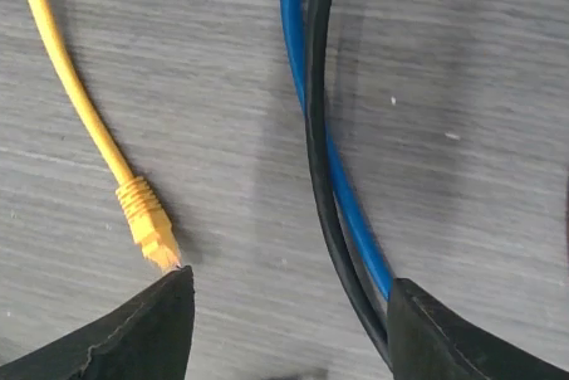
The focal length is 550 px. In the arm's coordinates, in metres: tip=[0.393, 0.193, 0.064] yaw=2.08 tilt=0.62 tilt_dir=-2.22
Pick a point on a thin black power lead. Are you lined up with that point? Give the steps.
Thin black power lead: pixel (342, 259)
Going straight down, the gripper lands at: (319, 236)
Gap right in the image: about 0.008 m
Gap up in the image: about -0.008 m
Image right, in the arm's axes = (cos(yaw), sin(yaw)) = (cos(2.08), sin(2.08)) = (-0.487, 0.873)
Image up, in the arm's axes = (-sin(yaw), cos(yaw)) = (-0.873, -0.487)
Move = gap right * image right + gap up * image up = 0.008 * (-0.487, 0.873) + (-0.008) * (-0.873, -0.487) = (0.003, 0.011) m
Goal = tip + move = (0.393, 0.193) + (0.003, 0.011) = (0.396, 0.204) m
Distance to move = sqrt(0.003^2 + 0.011^2) = 0.011 m
Lined up (within 0.02 m)? 0.011 < 0.02, so yes
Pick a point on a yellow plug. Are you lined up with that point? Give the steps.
Yellow plug: pixel (142, 209)
Going straight down, the gripper lands at: (319, 236)
Gap right in the image: about -0.066 m
Gap up in the image: about 0.005 m
Image right, in the arm's axes = (cos(yaw), sin(yaw)) = (cos(2.08), sin(2.08)) = (-0.487, 0.873)
Image up, in the arm's axes = (-sin(yaw), cos(yaw)) = (-0.873, -0.487)
Move = gap right * image right + gap up * image up = -0.066 * (-0.487, 0.873) + 0.005 * (-0.873, -0.487) = (0.028, -0.060) m
Goal = tip + move = (0.393, 0.193) + (0.028, -0.060) = (0.421, 0.133) m
Distance to move = sqrt(0.028^2 + (-0.060)^2) = 0.066 m
Lined up (within 0.02 m)? 0.066 >= 0.02, so no
